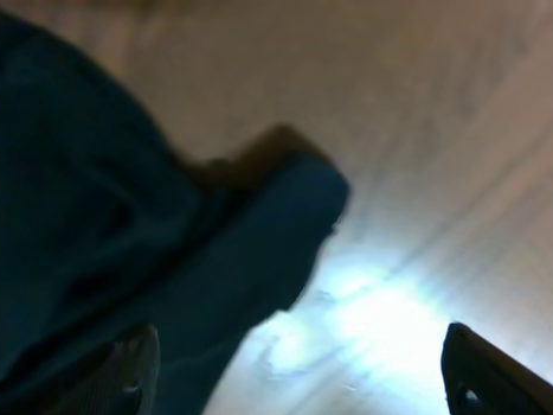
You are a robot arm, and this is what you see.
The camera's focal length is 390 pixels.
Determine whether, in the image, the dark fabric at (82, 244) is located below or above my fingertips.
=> Above.
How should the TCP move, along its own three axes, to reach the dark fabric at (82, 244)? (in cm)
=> left by 12, down by 3, forward by 11
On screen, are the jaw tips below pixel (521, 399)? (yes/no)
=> No.
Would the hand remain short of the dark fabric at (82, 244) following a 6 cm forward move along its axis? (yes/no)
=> Yes.
